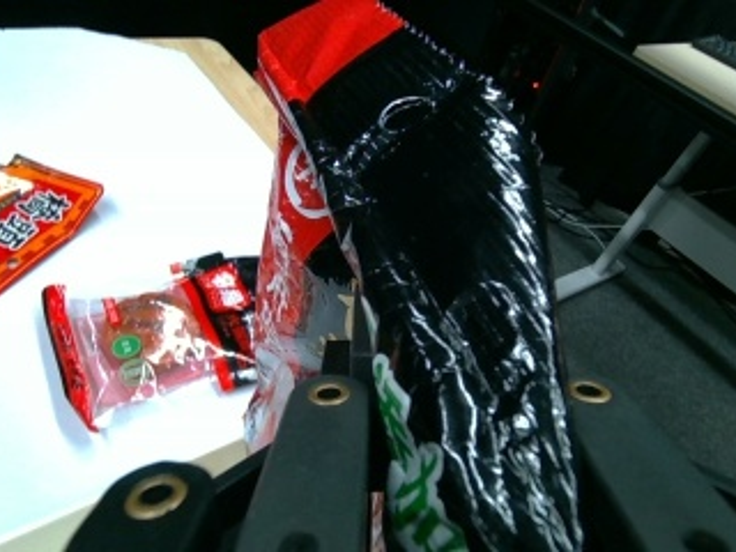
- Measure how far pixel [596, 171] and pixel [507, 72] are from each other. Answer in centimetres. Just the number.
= 54.2
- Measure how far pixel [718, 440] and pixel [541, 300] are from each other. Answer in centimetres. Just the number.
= 160.1
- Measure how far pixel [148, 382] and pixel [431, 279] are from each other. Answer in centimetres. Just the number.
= 29.4
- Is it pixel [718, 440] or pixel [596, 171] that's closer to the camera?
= pixel [718, 440]
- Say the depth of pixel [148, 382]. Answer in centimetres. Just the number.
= 32.0
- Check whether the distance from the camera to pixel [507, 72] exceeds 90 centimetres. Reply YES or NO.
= YES
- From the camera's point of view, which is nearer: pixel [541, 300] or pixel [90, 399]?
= pixel [541, 300]
